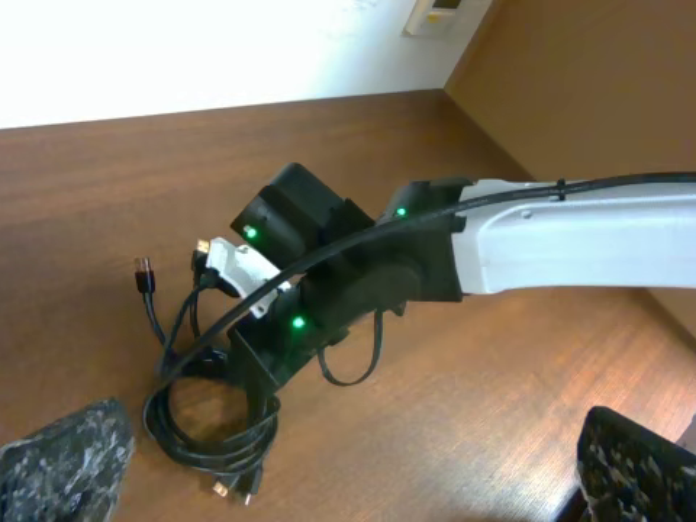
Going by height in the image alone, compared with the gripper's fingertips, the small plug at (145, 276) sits higher.
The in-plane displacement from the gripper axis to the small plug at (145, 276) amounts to 8.2 inches left and 5.4 inches down.
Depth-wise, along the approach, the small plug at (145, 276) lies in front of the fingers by 12.8 inches.
